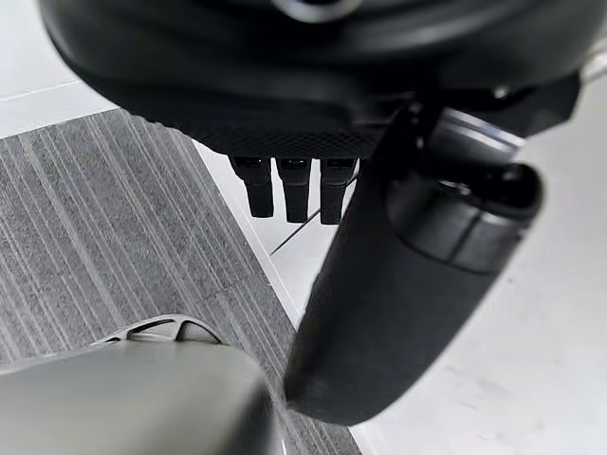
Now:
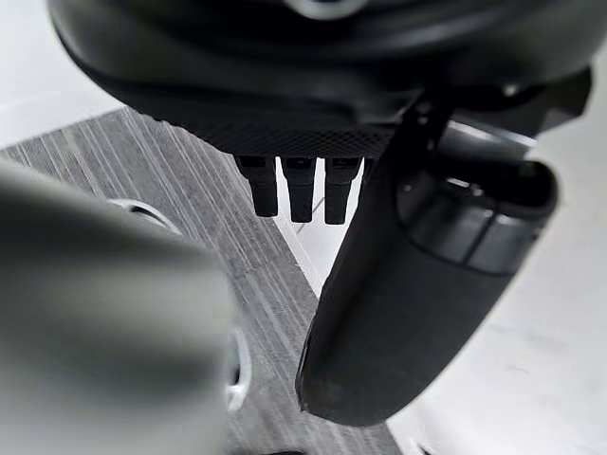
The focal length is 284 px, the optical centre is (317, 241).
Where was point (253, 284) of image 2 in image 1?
[224, 305]
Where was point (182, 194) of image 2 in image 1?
[150, 210]
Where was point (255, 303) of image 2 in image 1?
[224, 324]
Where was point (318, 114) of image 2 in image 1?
on the gripper
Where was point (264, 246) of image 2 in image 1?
[235, 265]
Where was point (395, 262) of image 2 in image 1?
on the gripper
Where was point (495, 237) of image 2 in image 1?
on the gripper
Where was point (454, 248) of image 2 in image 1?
on the gripper
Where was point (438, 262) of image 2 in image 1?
on the gripper
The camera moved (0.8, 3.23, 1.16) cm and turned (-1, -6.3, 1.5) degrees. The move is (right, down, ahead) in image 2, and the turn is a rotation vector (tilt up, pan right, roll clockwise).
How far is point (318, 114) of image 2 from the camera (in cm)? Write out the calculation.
Match in image 1: it moves with the camera, so can't triangulate
Estimated depth ≈ 5.0 cm
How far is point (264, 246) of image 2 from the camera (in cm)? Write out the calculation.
Match in image 1: (235, 265)
Lens distortion: small
Corrected for the turn = (235, 265) rotated by (1, 6.3, -1.5) degrees = (269, 261)
Shift in y = 261 − 246 = 15 px
Pixels from centre = 261 − 241 = 20 px
Depth = (focal length × move down − pixels from centre × move ahead) ÷ shift = (284 × 3.23 − 20 × 1.16) ÷ 15 = (917.32 − 23.2) ÷ 15 = 894.12 ÷ 15 = 59.6 cm
